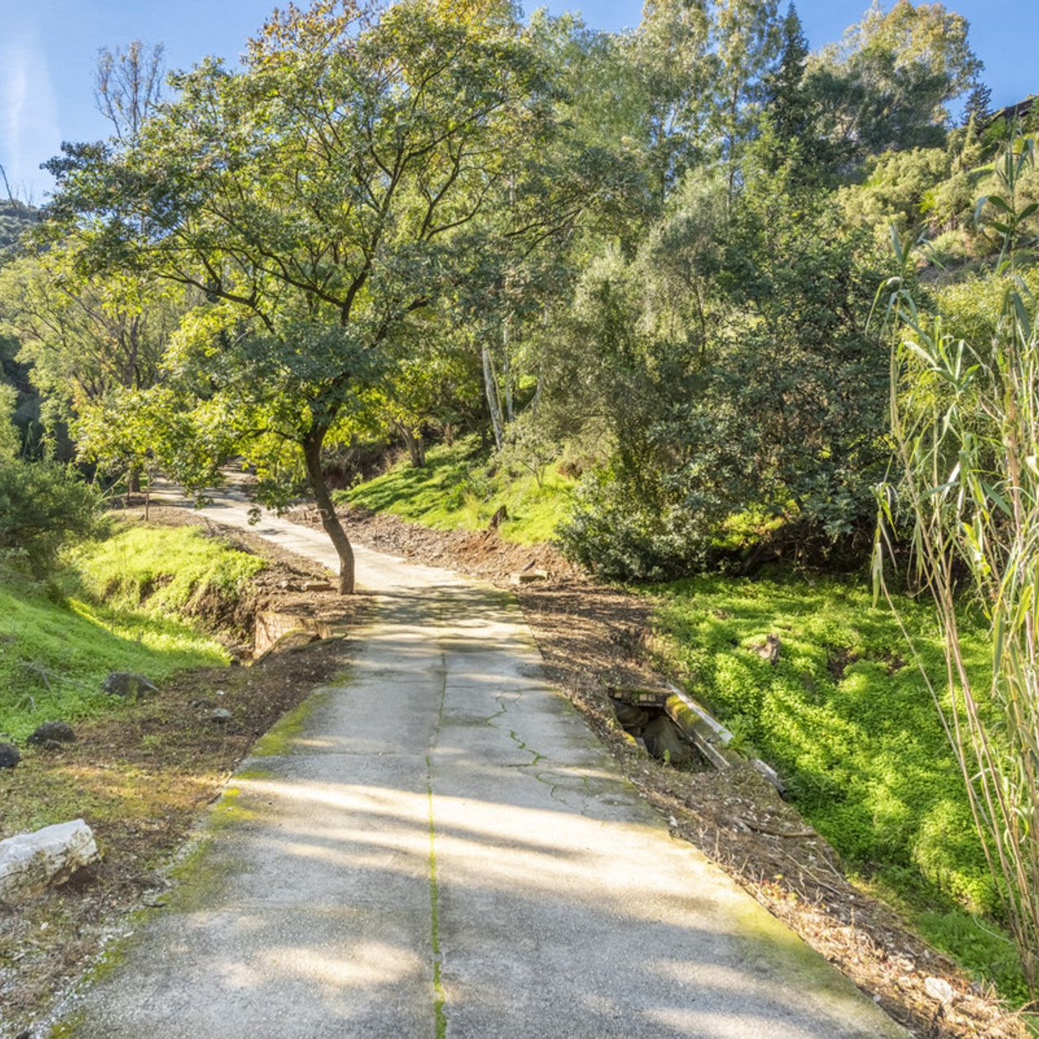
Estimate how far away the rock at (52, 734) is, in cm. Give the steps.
Edges: (27, 738), (76, 737)
Real size ≈ 34.7 cm
Apparent size = √((76 - 27)² + (738 - 737)²) = 49 px
Focal length ≈ 720 px
Depth = focal length × real size / apparent size = 720 × 34.7 / 49 = 509.9 cm
